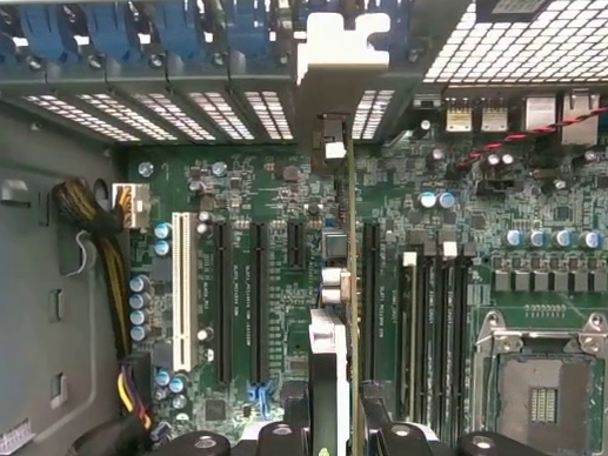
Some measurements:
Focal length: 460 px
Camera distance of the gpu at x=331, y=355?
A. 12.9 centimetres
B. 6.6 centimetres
A. 12.9 centimetres
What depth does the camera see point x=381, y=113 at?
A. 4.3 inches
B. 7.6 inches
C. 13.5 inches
B. 7.6 inches
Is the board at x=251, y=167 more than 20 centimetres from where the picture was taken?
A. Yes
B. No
A. Yes
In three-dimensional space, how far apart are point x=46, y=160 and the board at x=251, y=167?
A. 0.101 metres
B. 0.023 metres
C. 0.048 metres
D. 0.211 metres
A. 0.101 metres
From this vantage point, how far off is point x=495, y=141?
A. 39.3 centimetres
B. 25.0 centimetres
B. 25.0 centimetres
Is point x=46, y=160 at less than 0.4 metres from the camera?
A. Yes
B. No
A. Yes
